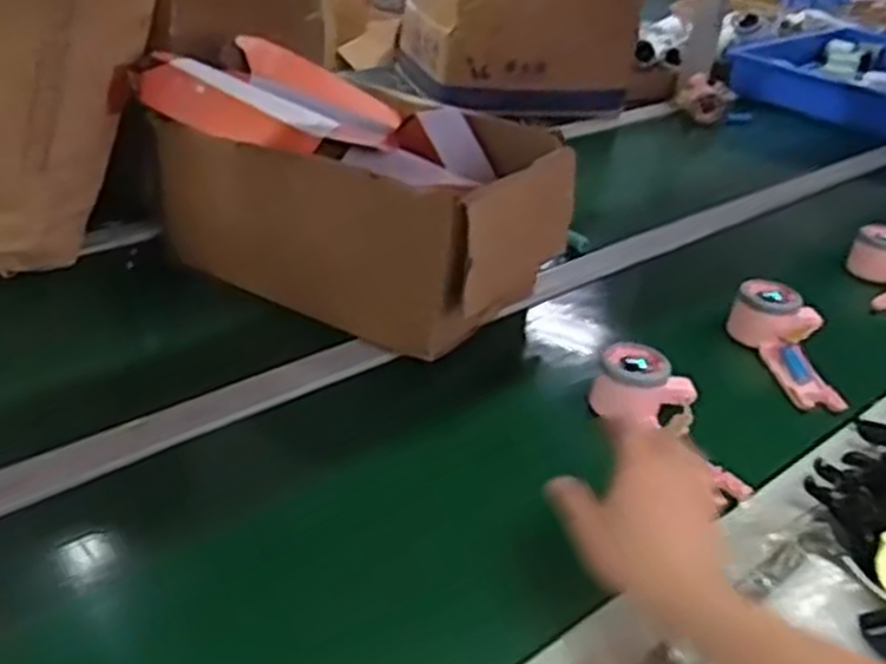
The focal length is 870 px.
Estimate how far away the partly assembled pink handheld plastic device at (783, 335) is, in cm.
81.7
